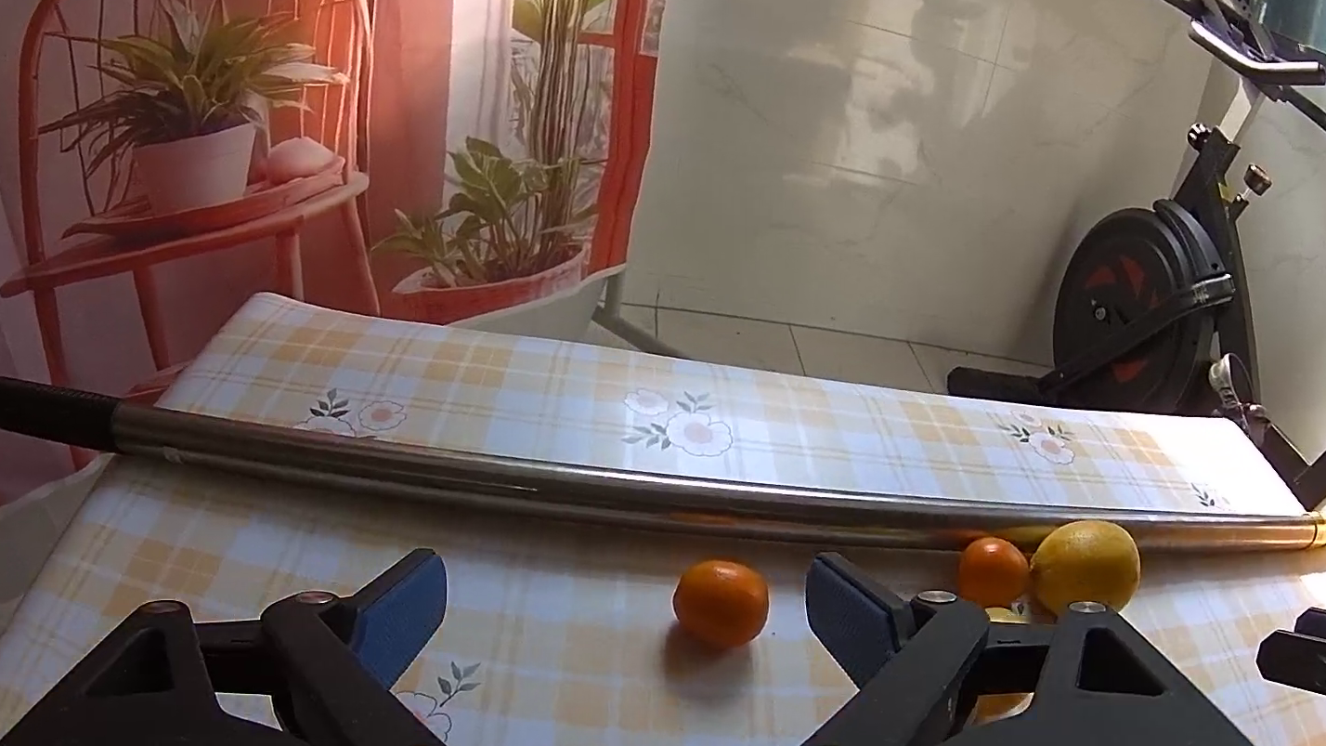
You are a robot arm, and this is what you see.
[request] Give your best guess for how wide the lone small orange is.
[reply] Around 4.0cm.
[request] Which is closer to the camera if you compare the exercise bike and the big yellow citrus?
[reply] The big yellow citrus.
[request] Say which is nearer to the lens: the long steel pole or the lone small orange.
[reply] The lone small orange.
